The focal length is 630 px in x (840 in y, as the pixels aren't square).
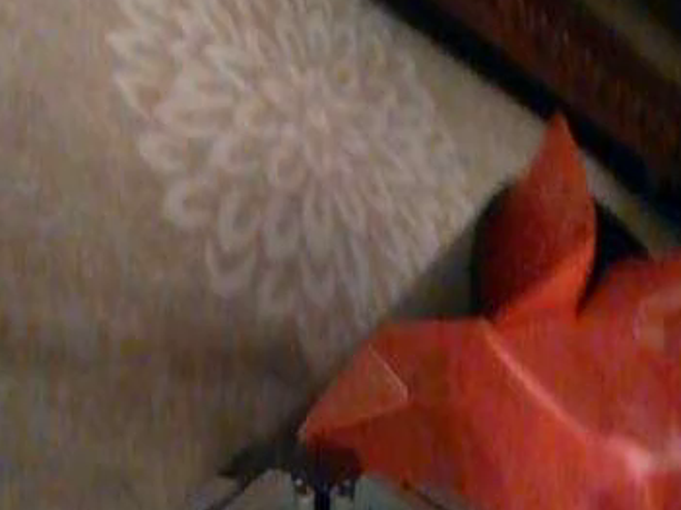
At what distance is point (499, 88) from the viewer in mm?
960

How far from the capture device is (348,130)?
0.695 m

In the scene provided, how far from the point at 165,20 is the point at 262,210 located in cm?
17.1

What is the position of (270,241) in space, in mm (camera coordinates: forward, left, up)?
(557, 63, 9)

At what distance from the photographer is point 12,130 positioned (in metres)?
0.447

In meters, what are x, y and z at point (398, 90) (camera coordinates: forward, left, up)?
(0.793, -0.070, 0.154)

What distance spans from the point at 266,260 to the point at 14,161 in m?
0.209

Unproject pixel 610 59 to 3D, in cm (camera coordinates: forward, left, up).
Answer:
(84.8, -34.7, 19.1)

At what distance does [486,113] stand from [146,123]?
1.736 feet

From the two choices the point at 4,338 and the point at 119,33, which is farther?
the point at 119,33

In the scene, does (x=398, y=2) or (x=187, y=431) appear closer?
(x=187, y=431)

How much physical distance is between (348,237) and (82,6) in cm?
29.2

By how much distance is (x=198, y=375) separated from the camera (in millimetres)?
458

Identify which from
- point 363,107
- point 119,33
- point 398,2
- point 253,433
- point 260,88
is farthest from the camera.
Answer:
point 398,2

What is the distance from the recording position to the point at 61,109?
47.9 cm

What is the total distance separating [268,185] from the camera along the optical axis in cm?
58.3

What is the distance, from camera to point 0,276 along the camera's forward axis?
0.398m

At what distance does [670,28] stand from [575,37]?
122 millimetres

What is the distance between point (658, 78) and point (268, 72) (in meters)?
0.549

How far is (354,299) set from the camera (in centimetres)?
59.1

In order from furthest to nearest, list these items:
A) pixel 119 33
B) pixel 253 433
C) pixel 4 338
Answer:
pixel 119 33
pixel 253 433
pixel 4 338

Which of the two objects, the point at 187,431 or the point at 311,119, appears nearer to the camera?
the point at 187,431

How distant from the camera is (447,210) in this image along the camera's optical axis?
74.7 centimetres
